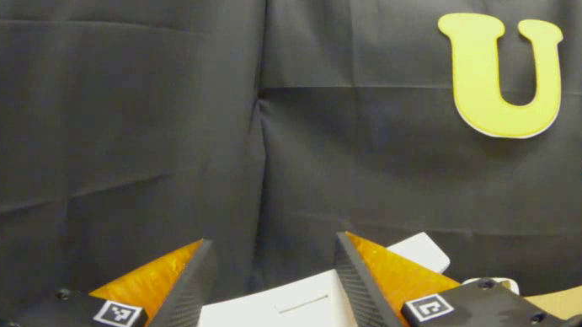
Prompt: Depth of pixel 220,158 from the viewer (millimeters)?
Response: about 762 millimeters

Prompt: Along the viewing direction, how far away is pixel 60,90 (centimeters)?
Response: about 37.7 centimeters

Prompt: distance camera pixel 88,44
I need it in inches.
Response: about 15.7 inches

